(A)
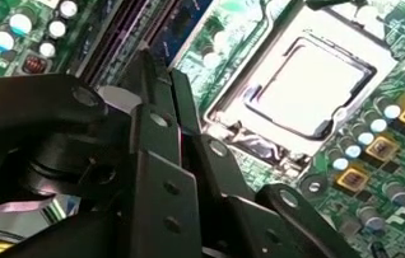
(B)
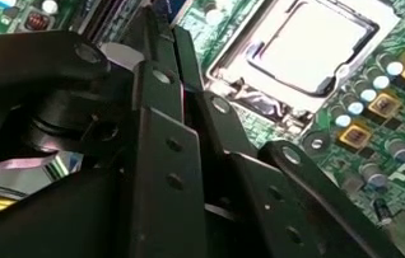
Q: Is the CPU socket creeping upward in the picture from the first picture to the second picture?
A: yes
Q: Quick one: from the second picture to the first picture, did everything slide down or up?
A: down
